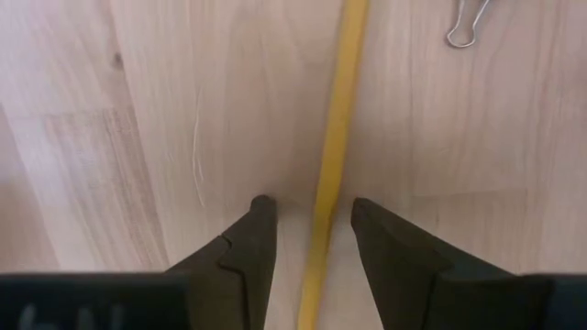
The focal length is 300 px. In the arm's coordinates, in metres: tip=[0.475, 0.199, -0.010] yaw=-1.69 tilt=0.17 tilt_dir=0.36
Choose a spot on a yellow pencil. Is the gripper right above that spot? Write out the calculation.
Yellow pencil: at (338, 137)
Going straight down, the gripper lands at: (322, 214)
Gap right in the picture ~ 0.005 m
Gap up in the picture ~ 0.029 m
Picture right, in the arm's axes = (cos(yaw), sin(yaw)) = (cos(-1.69), sin(-1.69)) = (-0.119, -0.993)
Picture up, in the arm's axes = (-sin(yaw), cos(yaw)) = (0.993, -0.119)
Move = gap right * picture right + gap up * picture up = 0.005 * (-0.119, -0.993) + 0.029 * (0.993, -0.119) = (0.028, -0.008) m
Target = tip + move = (0.475, 0.199) + (0.028, -0.008) = (0.503, 0.191) m
Distance to move = sqrt(0.028**2 + (-0.008)**2) = 0.029 m
Lined up (within 0.02 m)? 0.029 >= 0.02, so no
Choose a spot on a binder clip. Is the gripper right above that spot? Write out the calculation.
Binder clip: at (467, 23)
Going straight down, the gripper lands at: (322, 214)
Gap right in the picture ~ 0.042 m
Gap up in the picture ~ 0.063 m
Picture right, in the arm's axes = (cos(yaw), sin(yaw)) = (cos(-1.69), sin(-1.69)) = (-0.119, -0.993)
Picture up, in the arm's axes = (-sin(yaw), cos(yaw)) = (0.993, -0.119)
Move = gap right * picture right + gap up * picture up = 0.042 * (-0.119, -0.993) + 0.063 * (0.993, -0.119) = (0.058, -0.049) m
Target = tip + move = (0.475, 0.199) + (0.058, -0.049) = (0.533, 0.150) m
Distance to move = sqrt(0.058**2 + (-0.049)**2) = 0.076 m
Lined up (within 0.02 m)? 0.076 >= 0.02, so no
